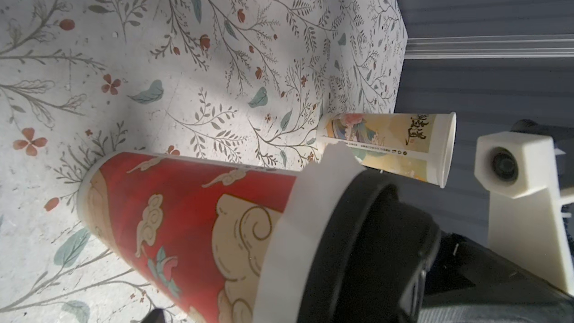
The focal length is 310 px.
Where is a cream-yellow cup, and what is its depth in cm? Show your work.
Position in the image: (403, 145)
Opposite edges: (317, 129), (452, 150)
Size in pixels = sqrt((452 - 317)^2 + (150 - 129)^2) = 137 px
Actual size ≈ 16.9 cm
Distance from the camera = focal length * actual size / size in pixels = 310 * 16.9 / 137 = 38.2 cm
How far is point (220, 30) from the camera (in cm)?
26.9
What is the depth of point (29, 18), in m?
0.160
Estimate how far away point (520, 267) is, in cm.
16.3
